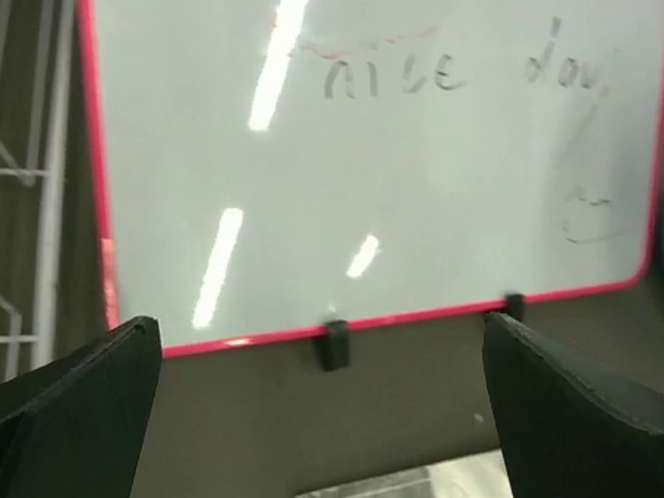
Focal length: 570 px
farther from camera: the surface at (472, 463) than the surface at (13, 396)?
Yes.
Which has the larger distance to the camera, the surface at (139, 489) or the surface at (548, 287)?
The surface at (548, 287).
Quick one: the surface at (145, 18) nearer the lens than the surface at (98, 286)?
Yes.
The surface at (318, 454) is how far from the camera?
About 0.354 meters.
Measure the surface at (13, 396) to the surface at (318, 454), straight line.
About 0.287 meters.
